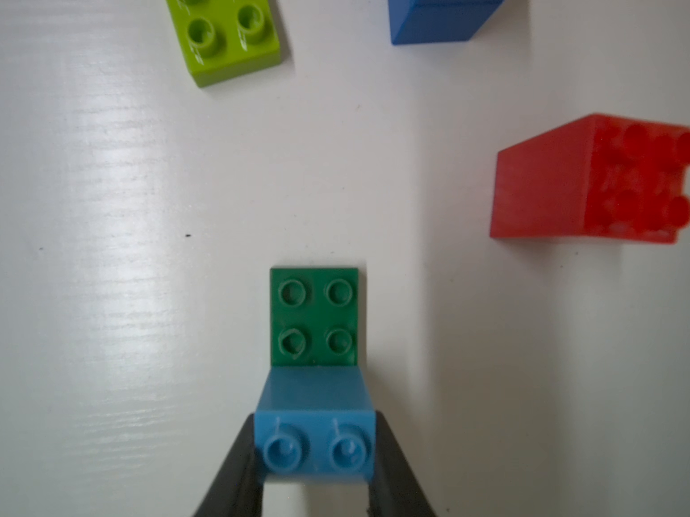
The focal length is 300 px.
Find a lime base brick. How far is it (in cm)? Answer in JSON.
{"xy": [225, 30], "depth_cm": 9.6}
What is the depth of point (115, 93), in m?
0.102
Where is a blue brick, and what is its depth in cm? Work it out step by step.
Location: (315, 415)
Opposite edges: (254, 424), (375, 424)
Apparent span = 375 - 254 = 121 px
True span ≈ 3.0 cm
Depth = focal length · true span / apparent span = 300 · 3.0 / 121 = 7.4 cm
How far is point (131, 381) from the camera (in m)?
0.109
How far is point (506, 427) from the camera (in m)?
0.125
